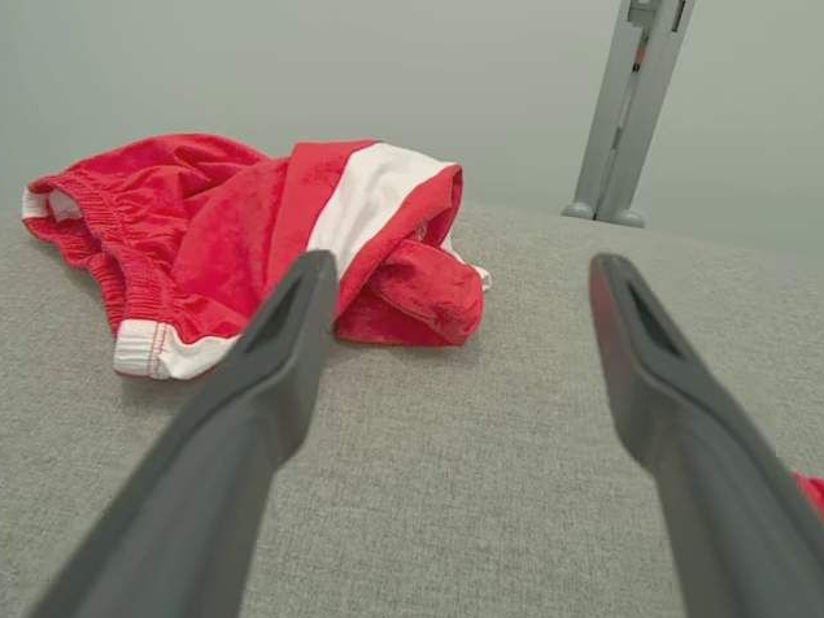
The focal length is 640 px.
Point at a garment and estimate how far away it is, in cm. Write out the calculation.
Position in the image: (175, 248)
Opposite edges: (83, 268), (452, 222)
Apparent size = √((452 − 83)² + (268 − 222)²) = 372 px
Actual size ≈ 19.1 cm
Distance = focal length × actual size / apparent size = 640 × 19.1 / 372 = 32.9 cm
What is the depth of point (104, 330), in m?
0.305
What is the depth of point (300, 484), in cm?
24.1
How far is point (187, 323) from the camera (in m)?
0.262
